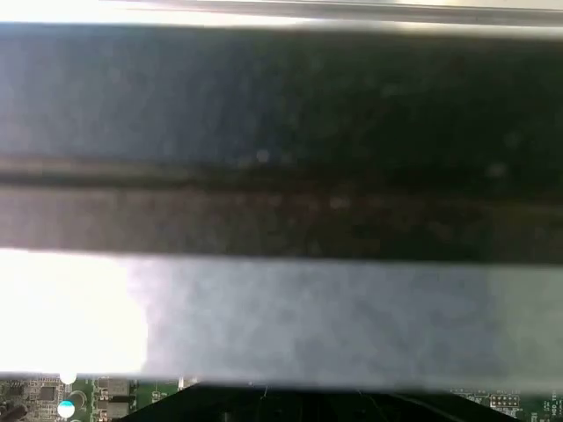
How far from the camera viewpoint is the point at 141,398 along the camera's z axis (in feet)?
0.539

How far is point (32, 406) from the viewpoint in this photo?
0.165 meters

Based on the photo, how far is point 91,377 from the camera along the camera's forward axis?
0.541 feet

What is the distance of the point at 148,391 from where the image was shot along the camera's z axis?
164 millimetres
